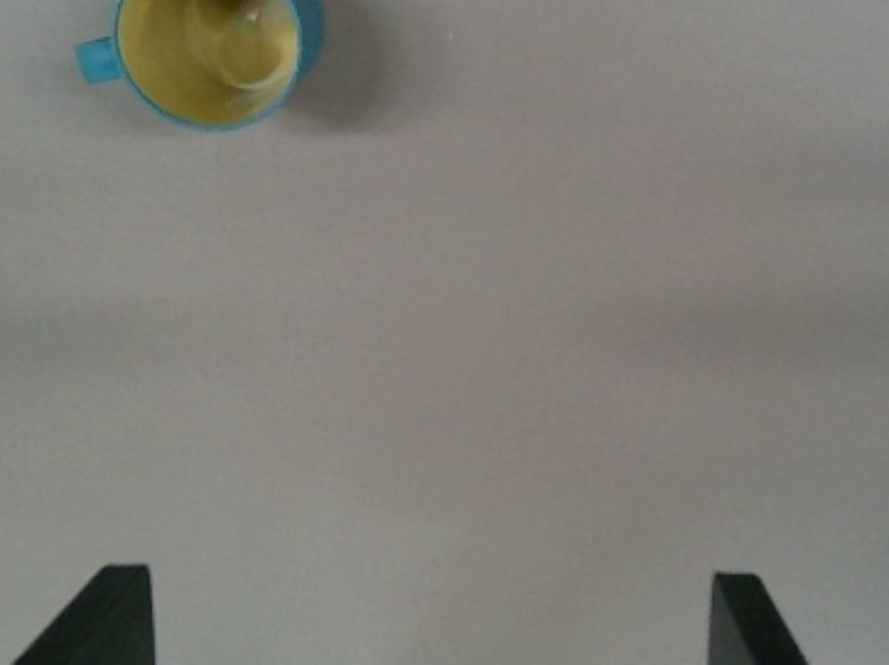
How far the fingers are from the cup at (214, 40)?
40.6 cm
